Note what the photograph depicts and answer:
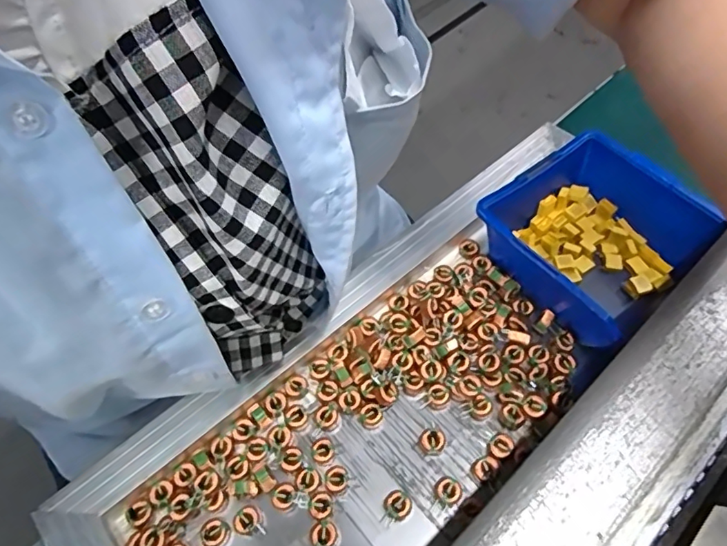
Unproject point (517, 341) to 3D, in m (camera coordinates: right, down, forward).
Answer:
(0.104, 0.046, 0.350)

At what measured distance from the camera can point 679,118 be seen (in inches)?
8.52

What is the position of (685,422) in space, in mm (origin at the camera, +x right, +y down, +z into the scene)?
(131, 61, 210)

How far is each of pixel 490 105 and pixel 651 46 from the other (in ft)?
4.010

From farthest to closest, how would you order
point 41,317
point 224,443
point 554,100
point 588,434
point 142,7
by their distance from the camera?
point 554,100 > point 224,443 > point 588,434 > point 41,317 > point 142,7

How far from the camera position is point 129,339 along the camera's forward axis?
21.3 centimetres

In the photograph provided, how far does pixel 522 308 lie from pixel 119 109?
282 mm

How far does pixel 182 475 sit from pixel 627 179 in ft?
1.178

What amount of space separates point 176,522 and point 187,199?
0.684 feet

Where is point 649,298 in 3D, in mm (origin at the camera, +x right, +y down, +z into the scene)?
(201, 18, 362)

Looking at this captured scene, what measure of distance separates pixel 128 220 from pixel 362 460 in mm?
210

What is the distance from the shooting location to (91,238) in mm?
183

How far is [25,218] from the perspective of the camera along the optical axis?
0.167 metres

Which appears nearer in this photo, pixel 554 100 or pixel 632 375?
pixel 632 375

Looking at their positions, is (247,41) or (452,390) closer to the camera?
(247,41)

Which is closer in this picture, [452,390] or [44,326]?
[44,326]

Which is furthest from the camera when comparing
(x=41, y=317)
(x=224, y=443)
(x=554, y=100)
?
(x=554, y=100)

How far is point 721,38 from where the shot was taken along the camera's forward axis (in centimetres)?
19.5

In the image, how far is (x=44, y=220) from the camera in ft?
0.560

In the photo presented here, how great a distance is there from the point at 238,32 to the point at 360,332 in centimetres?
23.6

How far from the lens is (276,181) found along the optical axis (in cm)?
20.3

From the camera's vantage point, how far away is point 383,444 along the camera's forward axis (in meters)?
0.329

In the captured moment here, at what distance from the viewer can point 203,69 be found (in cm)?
16.3
